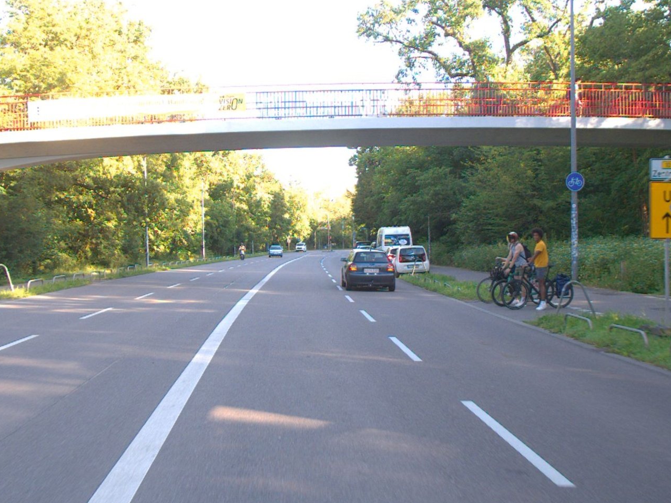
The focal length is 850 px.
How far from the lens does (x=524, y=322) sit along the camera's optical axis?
17.6 meters

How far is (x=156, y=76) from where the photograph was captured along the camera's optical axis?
6643 centimetres

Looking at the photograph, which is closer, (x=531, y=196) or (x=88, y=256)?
(x=531, y=196)

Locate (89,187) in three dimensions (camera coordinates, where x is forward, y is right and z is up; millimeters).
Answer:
(50133, -14687, 3664)

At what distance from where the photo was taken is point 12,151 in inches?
1226

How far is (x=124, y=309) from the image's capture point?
63.0ft

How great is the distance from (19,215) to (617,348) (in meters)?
29.9

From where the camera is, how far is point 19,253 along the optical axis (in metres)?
35.9

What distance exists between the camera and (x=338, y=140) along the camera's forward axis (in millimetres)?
32720

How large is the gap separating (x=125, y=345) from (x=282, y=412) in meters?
5.44

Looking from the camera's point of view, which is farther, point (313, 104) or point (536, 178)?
point (536, 178)

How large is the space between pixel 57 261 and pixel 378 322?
28166mm

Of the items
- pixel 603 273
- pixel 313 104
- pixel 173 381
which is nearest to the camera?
pixel 173 381

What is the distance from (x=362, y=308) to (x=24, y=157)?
1707cm

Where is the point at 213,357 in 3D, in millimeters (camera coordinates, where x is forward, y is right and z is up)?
(11415, -1648, -1367)

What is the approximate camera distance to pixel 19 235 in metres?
36.9

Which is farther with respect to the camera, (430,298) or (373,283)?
(373,283)

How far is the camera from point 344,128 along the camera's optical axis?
31748 millimetres

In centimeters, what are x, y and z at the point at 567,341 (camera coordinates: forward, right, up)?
(1431, 384, -142)

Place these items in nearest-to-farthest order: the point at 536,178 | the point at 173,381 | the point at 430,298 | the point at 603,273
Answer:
1. the point at 173,381
2. the point at 430,298
3. the point at 603,273
4. the point at 536,178

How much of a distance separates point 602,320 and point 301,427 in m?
10.4

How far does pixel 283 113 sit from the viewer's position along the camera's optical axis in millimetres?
31598

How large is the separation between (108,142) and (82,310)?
537 inches
